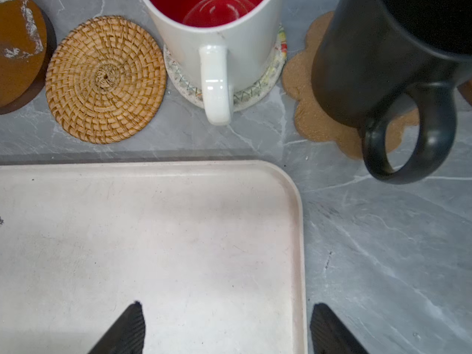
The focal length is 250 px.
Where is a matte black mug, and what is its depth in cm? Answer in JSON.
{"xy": [409, 54], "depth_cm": 10.7}
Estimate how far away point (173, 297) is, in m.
0.20
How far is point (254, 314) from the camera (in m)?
0.19
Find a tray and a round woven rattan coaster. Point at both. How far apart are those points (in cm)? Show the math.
Tray: at (23, 252), depth ≈ 20.9 cm
Round woven rattan coaster: at (105, 84), depth ≈ 21.7 cm
Gap in the image plane ≈ 14.9 cm
Depth gap = 21.7 - 20.9 = 0.8 cm
Straight-line distance = √(gap in the image plane² + depth gap²) = √(14.9² + 0.8²) = 14.9 cm
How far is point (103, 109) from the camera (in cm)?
21.4
